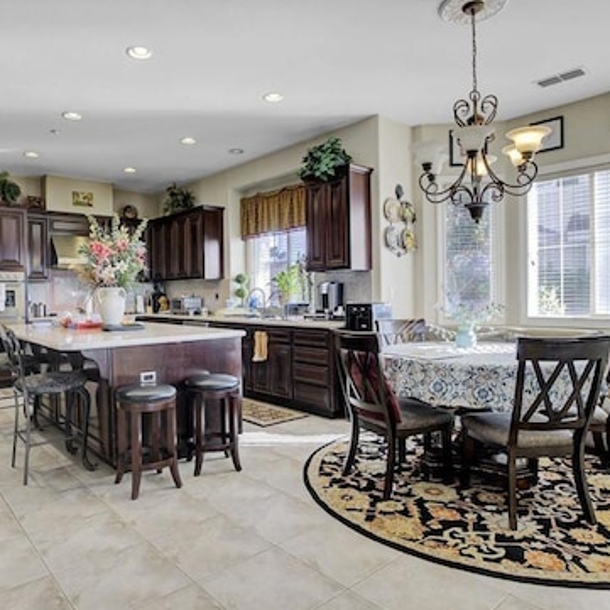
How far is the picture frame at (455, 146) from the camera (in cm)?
509.0
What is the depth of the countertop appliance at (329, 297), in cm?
530.5
